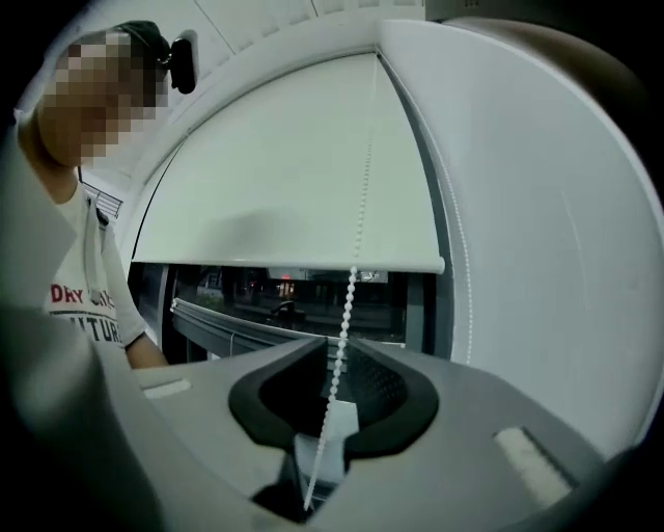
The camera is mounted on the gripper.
**Camera-to-surface at (446,322) range?
A. 0.331m
B. 0.184m
C. 1.079m
D. 0.598m**
B

**Determine whether the surface at (447,301) is positioned at a distance of less than 0.3m from the camera.
A. Yes
B. No**
A

**Which one is more in the foreground, the surface at (205,324) or the surface at (436,286)?
A. the surface at (205,324)
B. the surface at (436,286)**
B

**For this image, determine the depth of the surface at (259,324).
A. 0.131m
B. 0.061m
C. 0.283m
D. 0.028m**
C

